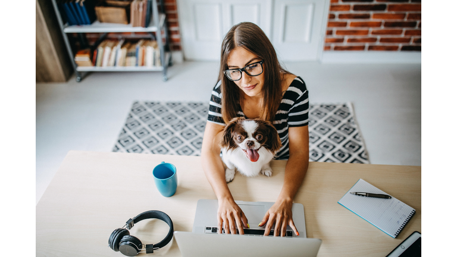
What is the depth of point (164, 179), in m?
0.983
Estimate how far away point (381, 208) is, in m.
0.919
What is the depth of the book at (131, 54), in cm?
297.9
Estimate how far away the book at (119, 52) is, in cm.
297.5
